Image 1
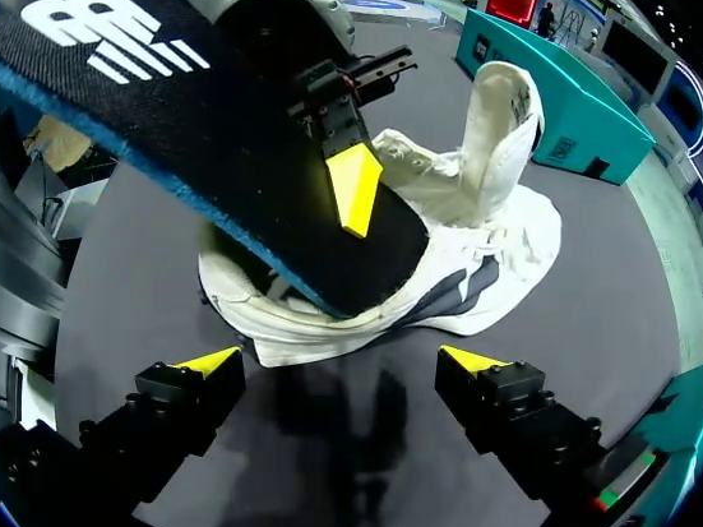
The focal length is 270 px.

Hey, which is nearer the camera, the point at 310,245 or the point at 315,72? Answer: point at 310,245
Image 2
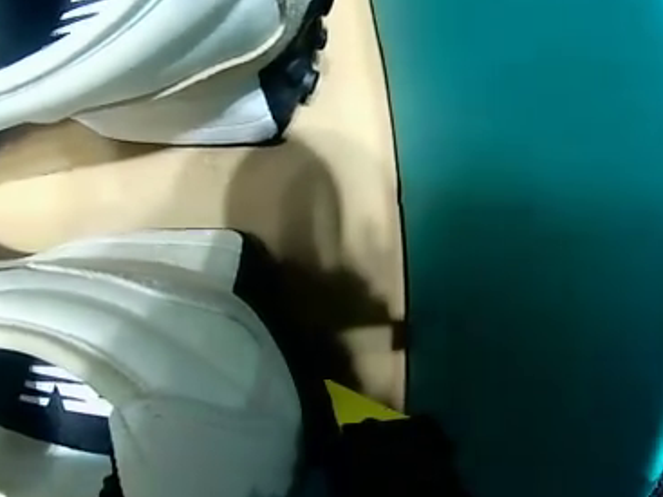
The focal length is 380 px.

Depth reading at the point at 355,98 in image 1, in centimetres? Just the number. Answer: 13.9
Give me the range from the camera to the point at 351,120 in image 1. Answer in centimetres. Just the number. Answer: 12.4
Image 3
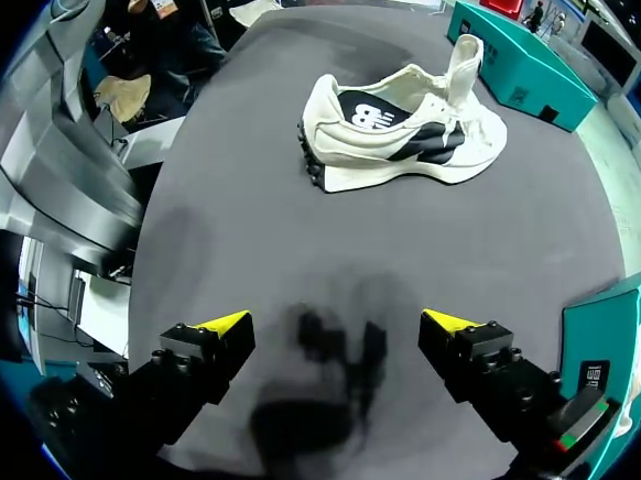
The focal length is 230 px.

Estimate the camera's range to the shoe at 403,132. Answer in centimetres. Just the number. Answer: 18.7
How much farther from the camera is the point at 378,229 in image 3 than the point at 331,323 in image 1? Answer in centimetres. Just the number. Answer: 12.6
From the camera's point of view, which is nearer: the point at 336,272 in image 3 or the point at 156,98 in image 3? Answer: point at 336,272 in image 3
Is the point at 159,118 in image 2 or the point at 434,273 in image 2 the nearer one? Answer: point at 159,118 in image 2
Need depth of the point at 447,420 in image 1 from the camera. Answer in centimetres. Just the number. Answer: 17.2
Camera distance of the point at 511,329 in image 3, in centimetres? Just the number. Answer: 19.1
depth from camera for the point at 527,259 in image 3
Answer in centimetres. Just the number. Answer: 21.4
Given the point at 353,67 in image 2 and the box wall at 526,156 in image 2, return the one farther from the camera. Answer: point at 353,67 in image 2
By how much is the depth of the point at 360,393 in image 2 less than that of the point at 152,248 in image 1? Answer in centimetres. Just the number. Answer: 4.3
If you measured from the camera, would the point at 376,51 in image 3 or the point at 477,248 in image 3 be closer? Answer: point at 477,248 in image 3
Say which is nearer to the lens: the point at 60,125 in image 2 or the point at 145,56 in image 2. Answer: point at 145,56 in image 2
